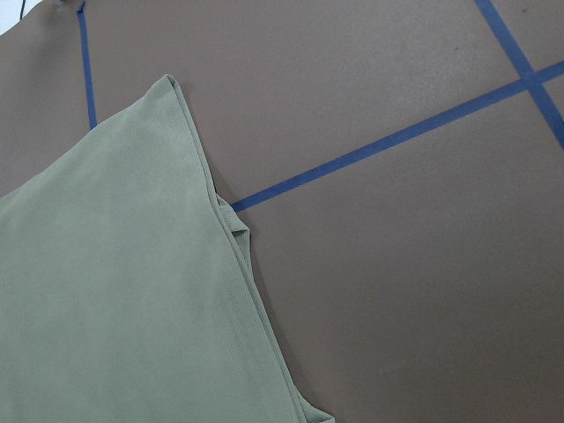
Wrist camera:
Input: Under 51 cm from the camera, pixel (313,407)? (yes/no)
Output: Yes.
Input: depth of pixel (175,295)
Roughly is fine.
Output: About 35 cm.
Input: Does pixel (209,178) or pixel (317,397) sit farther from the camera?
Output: Pixel (209,178).
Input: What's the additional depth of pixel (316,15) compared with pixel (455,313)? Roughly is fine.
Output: About 11 cm.
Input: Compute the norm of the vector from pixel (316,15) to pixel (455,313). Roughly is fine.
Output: About 29 cm.
